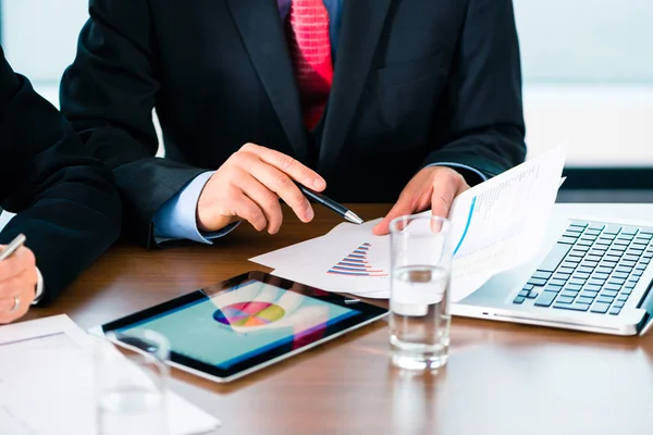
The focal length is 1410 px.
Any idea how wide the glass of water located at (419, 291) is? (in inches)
Probably around 2.1 inches.

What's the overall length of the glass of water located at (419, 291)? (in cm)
Approximately 14.8 centimetres.

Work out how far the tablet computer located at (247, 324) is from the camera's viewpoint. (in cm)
It's about 140.9 centimetres away.

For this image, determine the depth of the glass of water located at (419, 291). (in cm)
Depth: 134.6 centimetres.

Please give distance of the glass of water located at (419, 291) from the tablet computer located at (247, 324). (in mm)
Estimated: 182 millimetres.

